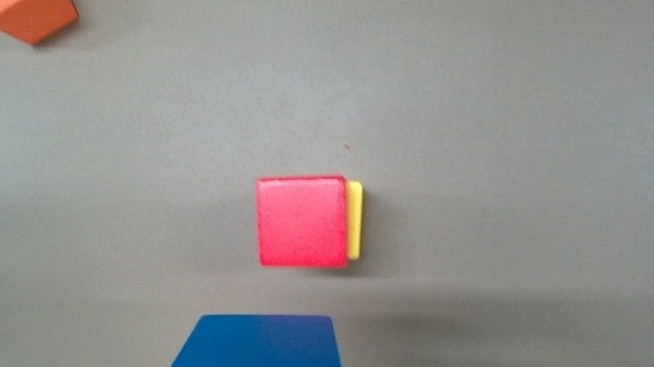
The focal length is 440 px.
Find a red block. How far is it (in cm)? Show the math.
Location: (299, 210)
Endpoints: (301, 177), (302, 265)
Span in pixels = sqrt((302 - 301)^2 + (265 - 177)^2) = 88 px
True span: about 4.9 cm
Depth = focal length * true span / span in pixels = 440 * 4.9 / 88 = 24.5 cm
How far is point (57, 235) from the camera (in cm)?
36.7
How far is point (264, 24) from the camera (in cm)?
32.1
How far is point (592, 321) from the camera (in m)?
0.31
